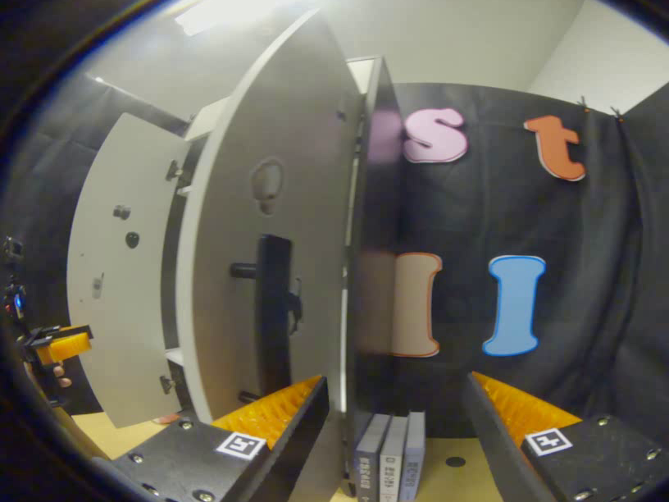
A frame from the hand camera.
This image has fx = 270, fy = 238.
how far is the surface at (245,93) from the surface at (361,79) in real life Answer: 37.9cm.
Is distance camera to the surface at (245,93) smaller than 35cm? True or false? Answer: True.
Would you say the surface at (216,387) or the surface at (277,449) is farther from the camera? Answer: The surface at (216,387).
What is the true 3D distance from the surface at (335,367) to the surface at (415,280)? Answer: 40.0cm.
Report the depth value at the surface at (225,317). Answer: 15.2cm.
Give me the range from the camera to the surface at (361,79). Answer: 41.2cm.
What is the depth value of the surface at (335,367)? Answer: 32.7cm.
